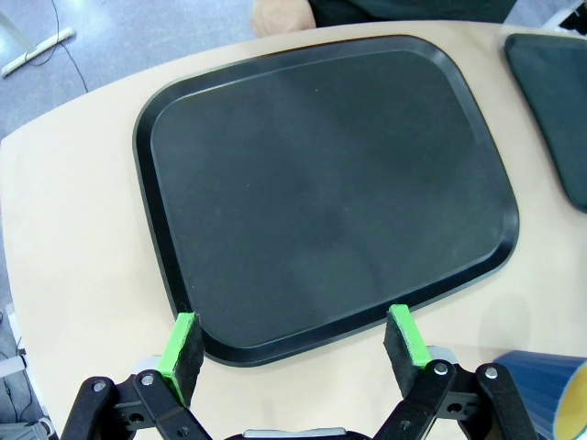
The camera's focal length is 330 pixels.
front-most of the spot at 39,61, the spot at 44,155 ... The spot at 44,155
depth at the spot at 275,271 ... 27.3 cm
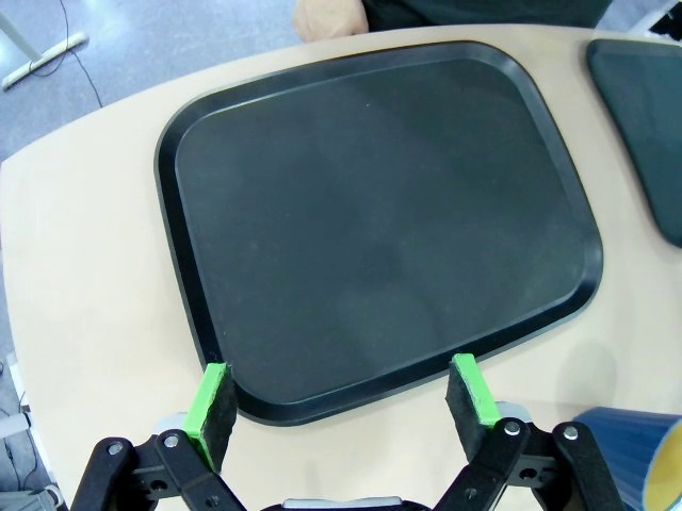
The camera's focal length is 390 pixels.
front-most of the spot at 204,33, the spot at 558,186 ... The spot at 558,186
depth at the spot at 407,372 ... 27.0 cm
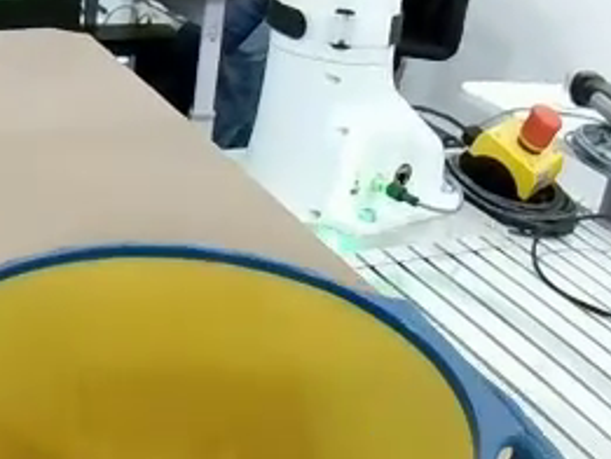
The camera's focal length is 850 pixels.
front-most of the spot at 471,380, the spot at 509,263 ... The spot at 471,380
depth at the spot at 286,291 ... 13.2 cm
